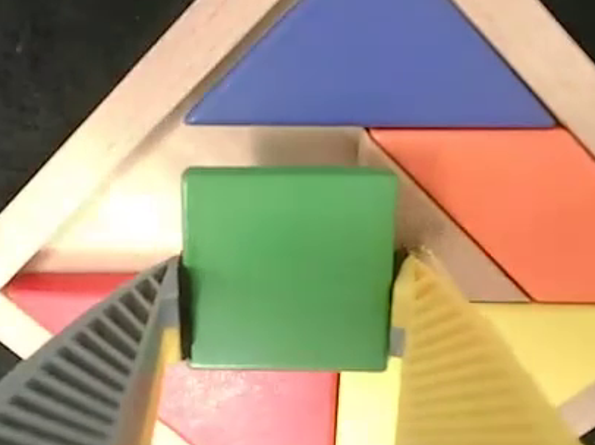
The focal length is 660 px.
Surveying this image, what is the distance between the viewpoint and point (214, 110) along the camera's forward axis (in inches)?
4.65

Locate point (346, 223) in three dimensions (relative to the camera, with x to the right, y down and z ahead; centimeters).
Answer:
(0.8, 0.0, 11.3)

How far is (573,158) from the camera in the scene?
123 millimetres

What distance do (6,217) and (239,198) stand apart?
5.1 cm

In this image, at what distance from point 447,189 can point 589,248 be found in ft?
0.096

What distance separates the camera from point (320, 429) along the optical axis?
5.85 inches

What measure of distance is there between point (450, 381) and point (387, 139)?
0.146ft

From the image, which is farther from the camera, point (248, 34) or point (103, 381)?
point (248, 34)

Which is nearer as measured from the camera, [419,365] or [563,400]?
[419,365]

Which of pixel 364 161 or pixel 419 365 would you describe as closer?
pixel 419 365

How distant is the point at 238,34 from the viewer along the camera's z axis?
115mm

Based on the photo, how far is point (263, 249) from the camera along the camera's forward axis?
11.4 centimetres

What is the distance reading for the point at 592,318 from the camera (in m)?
0.138

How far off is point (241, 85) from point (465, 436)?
0.066 m

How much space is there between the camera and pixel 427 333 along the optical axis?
0.105 metres

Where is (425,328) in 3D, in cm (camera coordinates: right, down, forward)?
(1.9, 1.6, 10.6)

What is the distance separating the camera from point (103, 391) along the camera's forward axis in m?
0.091

